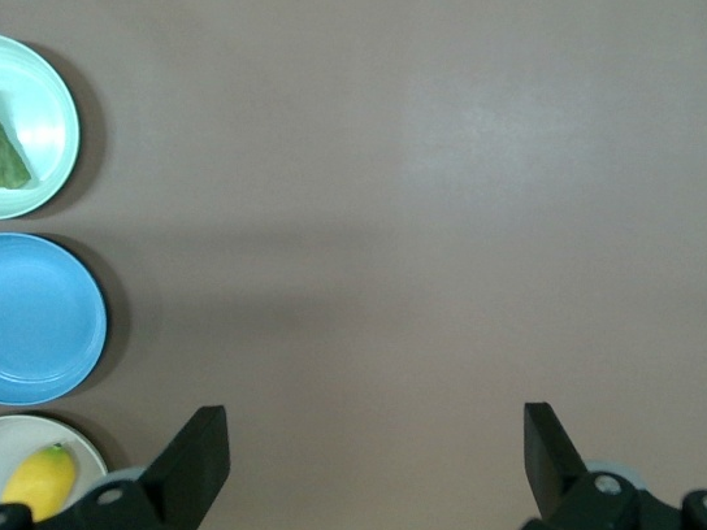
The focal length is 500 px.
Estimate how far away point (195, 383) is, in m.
0.600
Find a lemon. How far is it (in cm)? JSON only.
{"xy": [42, 479], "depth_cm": 55.5}
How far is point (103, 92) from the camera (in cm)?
56.3
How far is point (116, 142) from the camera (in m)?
0.569
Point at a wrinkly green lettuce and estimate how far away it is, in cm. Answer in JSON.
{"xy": [11, 174], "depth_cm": 54.8}
